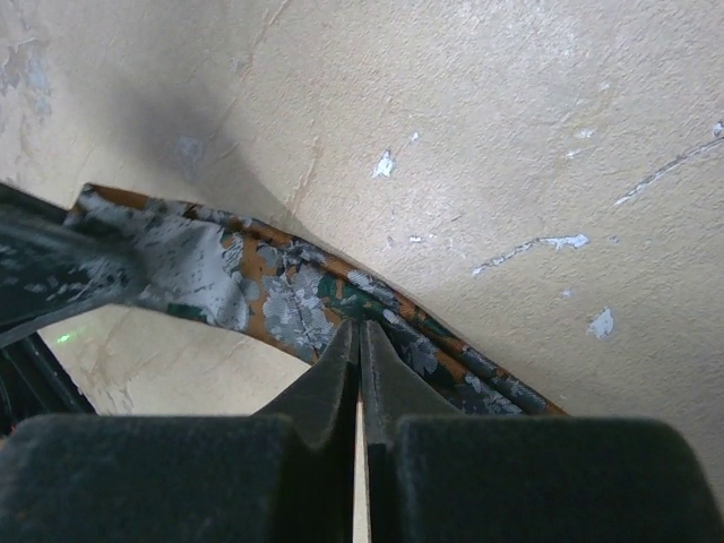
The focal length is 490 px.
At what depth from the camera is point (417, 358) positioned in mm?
141

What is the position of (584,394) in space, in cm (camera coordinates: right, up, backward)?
(5.7, -3.1, -12.4)

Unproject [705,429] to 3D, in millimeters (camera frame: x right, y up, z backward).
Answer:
(79, -36, -111)

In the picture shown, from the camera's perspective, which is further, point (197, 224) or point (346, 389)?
point (197, 224)

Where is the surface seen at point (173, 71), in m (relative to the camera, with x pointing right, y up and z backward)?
(-0.069, 0.073, -0.179)

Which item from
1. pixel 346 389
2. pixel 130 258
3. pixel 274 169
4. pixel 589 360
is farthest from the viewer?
pixel 274 169

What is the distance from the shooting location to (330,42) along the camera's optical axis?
0.141 metres

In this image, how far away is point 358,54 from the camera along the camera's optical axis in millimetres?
137

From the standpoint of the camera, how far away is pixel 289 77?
0.498 feet

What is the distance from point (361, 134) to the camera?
0.143m

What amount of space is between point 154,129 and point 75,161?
0.212 ft

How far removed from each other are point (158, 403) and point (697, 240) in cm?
23.0

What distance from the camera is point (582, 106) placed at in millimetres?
110

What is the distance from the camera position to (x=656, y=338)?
112mm

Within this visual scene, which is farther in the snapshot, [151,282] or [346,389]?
[151,282]

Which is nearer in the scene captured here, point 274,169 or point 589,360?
point 589,360

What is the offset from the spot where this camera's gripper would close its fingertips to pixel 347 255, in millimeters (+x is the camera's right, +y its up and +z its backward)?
(-4, 23, -6)

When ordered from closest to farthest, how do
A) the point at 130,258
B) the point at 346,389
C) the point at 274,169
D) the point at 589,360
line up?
the point at 346,389
the point at 589,360
the point at 130,258
the point at 274,169

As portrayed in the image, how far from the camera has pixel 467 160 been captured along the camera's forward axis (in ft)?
0.418

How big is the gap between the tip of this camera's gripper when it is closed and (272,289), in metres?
0.032

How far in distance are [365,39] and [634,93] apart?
0.070 meters

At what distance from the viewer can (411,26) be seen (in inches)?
5.02

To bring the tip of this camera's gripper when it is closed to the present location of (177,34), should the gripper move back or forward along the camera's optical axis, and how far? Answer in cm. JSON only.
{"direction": "forward", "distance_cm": 2.4}

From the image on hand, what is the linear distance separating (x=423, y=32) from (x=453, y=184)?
39 millimetres

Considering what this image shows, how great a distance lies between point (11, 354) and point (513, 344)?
30.7 cm

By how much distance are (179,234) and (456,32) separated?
9.7 cm

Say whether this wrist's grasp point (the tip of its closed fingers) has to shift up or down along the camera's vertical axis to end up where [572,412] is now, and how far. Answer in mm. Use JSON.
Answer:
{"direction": "down", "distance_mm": 19}
